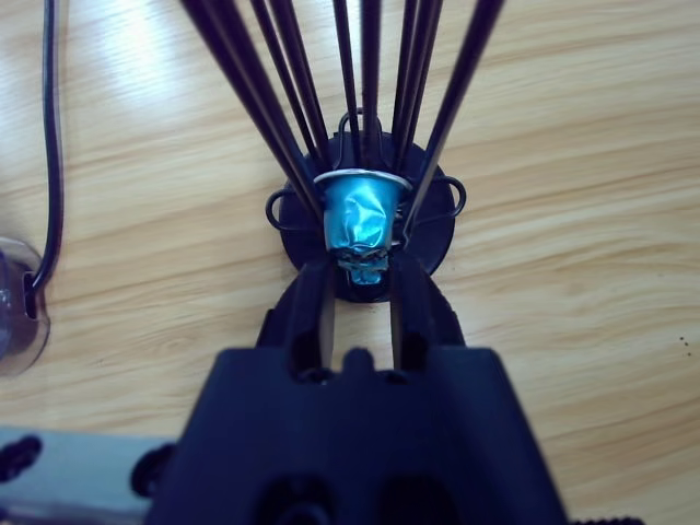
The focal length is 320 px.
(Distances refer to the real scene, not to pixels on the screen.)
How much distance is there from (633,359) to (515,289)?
0.08m

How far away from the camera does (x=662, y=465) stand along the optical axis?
0.617 ft

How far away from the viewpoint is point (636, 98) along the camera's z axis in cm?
21.5

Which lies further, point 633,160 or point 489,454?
point 633,160

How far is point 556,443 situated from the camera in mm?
192

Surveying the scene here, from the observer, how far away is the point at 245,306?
8.15 inches

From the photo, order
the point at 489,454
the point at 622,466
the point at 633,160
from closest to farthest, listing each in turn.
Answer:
the point at 489,454, the point at 622,466, the point at 633,160

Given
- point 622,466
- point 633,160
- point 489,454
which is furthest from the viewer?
point 633,160

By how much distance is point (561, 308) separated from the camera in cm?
20.1

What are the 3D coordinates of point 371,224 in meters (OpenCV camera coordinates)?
(0.004, -0.018, 0.109)

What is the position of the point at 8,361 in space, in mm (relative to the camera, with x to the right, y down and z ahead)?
(-213, 51, 190)

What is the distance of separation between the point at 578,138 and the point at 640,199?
2.21 inches

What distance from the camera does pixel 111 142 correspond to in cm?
22.3

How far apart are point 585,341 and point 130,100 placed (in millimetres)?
343

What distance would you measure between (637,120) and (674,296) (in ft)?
0.39

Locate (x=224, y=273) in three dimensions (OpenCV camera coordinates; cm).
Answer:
(-8.7, -0.2, 21.0)

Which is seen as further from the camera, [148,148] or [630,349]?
[148,148]

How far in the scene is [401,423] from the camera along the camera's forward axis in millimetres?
48

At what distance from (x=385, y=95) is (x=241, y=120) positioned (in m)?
0.10

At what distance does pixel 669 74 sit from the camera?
0.22 meters

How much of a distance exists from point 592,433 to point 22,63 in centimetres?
47.5

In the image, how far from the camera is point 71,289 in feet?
0.69
